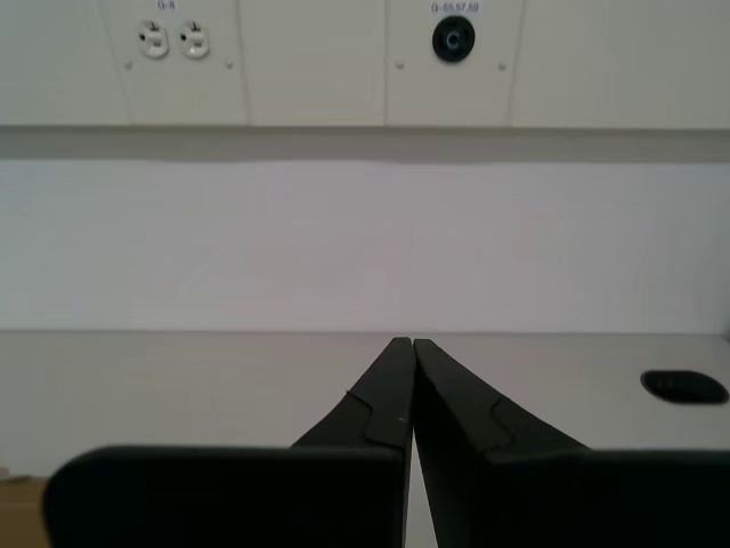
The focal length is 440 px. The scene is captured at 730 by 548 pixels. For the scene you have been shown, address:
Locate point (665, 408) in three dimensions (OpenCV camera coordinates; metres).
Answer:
(0.349, 0.153, 0.521)

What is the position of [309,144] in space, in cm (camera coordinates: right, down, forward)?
(-7.0, -15.4, 51.0)

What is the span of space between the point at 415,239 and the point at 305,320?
0.198 m

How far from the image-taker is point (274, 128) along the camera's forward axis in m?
0.500

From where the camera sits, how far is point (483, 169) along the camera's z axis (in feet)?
1.730

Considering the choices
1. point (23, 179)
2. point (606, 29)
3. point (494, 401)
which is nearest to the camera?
point (494, 401)

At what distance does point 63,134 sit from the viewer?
1.641ft

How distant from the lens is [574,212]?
21.86 inches

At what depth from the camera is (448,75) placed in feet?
1.470

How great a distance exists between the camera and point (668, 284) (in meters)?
0.611

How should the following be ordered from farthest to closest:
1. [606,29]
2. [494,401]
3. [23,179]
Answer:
[23,179], [606,29], [494,401]

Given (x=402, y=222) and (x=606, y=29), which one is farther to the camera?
(x=402, y=222)

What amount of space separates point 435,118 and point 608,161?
0.736 feet

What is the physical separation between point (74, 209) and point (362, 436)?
61.3 centimetres

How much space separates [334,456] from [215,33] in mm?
484

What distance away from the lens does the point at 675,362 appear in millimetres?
595

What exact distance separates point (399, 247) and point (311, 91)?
0.217 m

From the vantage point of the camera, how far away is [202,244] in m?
0.568

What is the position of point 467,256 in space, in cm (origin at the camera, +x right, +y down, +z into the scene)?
(12.6, -2.9, 58.4)

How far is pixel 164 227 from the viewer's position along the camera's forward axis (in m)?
0.556

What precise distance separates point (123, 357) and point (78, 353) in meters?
0.068

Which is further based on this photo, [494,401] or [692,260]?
[692,260]

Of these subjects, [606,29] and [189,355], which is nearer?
[606,29]
